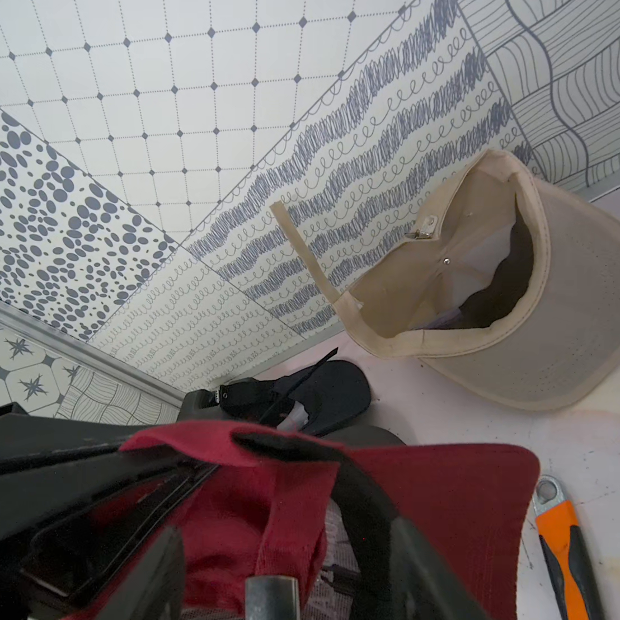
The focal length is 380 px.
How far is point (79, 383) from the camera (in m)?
0.79
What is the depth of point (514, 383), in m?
0.35
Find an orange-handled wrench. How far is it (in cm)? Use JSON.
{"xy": [573, 575], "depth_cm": 26.5}
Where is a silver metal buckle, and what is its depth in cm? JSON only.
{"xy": [272, 616], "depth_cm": 12.1}
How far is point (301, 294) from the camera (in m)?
0.61
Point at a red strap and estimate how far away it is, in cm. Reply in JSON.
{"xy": [293, 518], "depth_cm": 12.8}
